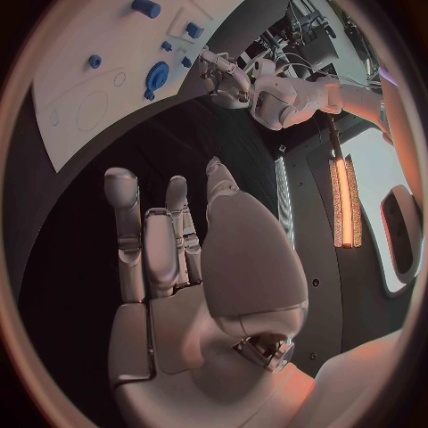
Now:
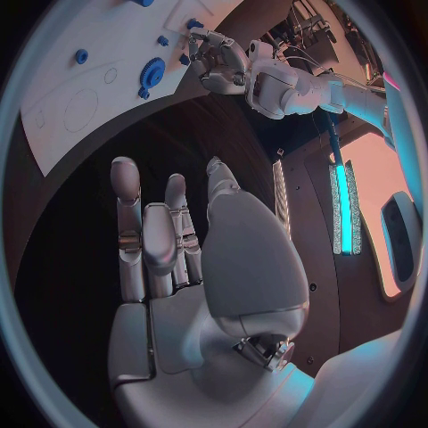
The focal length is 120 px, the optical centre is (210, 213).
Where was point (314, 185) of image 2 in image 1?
[316, 181]
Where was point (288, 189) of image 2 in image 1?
[291, 185]
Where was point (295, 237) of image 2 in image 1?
[298, 233]
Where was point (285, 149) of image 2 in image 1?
[287, 145]
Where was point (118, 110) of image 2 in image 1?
[126, 110]
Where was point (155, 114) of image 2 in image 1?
[159, 114]
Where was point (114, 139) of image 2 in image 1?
[122, 138]
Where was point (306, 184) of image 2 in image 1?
[308, 180]
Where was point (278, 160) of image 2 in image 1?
[280, 158]
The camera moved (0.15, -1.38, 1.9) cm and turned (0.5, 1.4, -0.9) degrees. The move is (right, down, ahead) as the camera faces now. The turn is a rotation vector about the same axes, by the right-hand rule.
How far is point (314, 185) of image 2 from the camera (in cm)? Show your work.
In image 1: (316, 181)
Lens distortion: too large to triangulate
Depth by eye ≈ 142.1 cm
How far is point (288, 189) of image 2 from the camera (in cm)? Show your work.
In image 1: (291, 185)
Lens distortion: too large to triangulate
Depth by eye ≈ 183.2 cm
